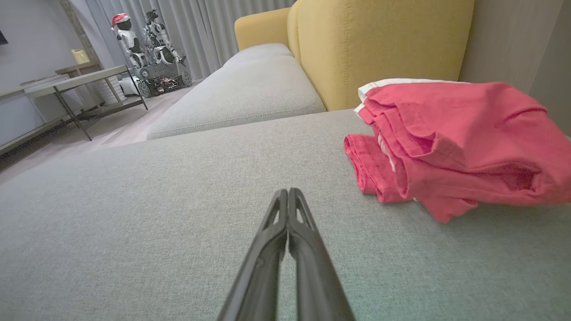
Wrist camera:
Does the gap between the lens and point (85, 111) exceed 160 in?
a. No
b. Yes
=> a. No
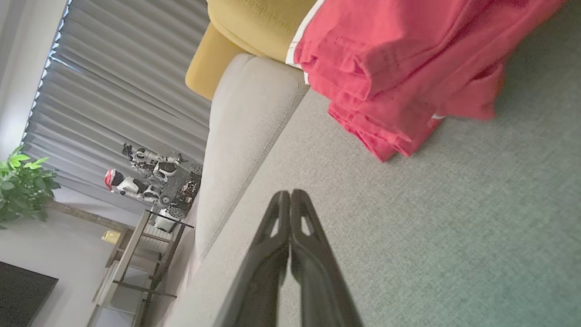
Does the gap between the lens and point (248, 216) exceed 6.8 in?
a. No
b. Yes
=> b. Yes
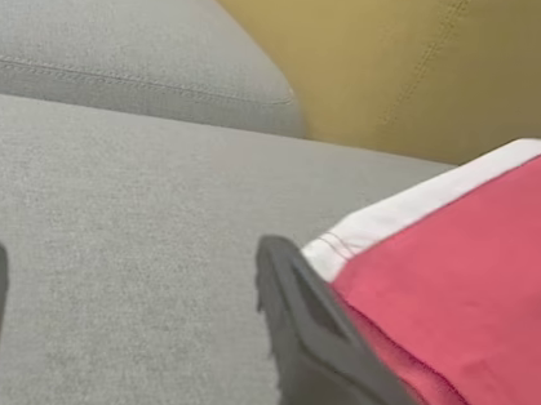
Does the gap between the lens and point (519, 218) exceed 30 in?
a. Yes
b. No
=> b. No
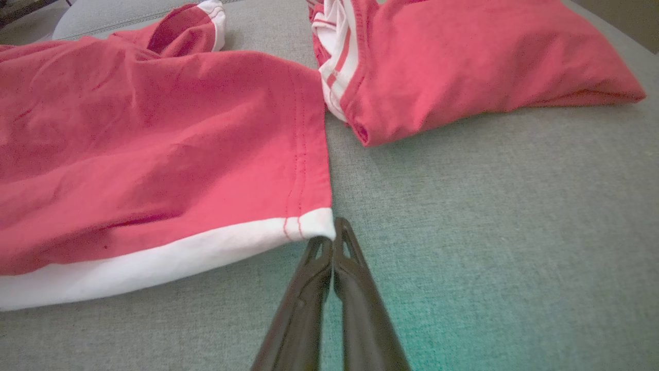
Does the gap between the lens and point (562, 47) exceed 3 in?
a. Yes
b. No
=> a. Yes
